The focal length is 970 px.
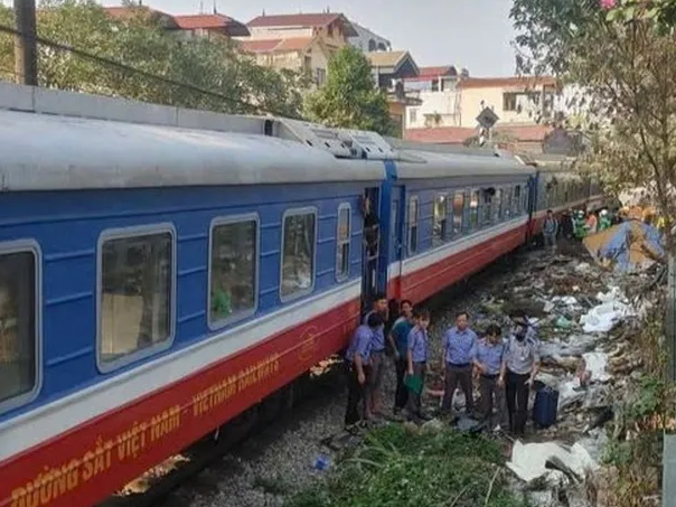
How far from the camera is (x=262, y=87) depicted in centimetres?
3179

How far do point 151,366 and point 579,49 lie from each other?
376 inches

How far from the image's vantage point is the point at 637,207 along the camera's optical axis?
1897 centimetres

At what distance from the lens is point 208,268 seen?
7.35 metres

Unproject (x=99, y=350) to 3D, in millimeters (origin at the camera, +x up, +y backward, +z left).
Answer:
(-578, -5804, 1416)

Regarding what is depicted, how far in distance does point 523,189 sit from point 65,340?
22261 millimetres

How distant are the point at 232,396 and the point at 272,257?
1.39 metres

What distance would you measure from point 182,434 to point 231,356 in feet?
3.10

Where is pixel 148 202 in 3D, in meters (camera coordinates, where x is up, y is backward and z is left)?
(0.33, -6.34, 1.23)

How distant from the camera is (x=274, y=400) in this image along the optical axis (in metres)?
10.4

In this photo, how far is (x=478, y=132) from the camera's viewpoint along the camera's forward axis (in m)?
56.3

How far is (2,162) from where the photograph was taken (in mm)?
4722

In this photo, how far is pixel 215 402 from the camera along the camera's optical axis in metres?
7.55

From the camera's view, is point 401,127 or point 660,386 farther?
point 401,127

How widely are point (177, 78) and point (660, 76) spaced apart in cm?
1849

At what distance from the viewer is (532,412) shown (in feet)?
36.0

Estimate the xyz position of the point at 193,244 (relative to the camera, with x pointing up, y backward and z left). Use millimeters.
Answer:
(65, -7059, 1049)

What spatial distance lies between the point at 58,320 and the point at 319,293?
497 centimetres

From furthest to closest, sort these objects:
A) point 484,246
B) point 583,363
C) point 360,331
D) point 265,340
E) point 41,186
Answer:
point 484,246
point 583,363
point 360,331
point 265,340
point 41,186

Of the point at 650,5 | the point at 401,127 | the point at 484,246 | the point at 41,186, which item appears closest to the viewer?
the point at 41,186

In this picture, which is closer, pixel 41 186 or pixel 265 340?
pixel 41 186

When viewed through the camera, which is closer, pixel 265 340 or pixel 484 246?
pixel 265 340

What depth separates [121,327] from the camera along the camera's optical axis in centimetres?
611
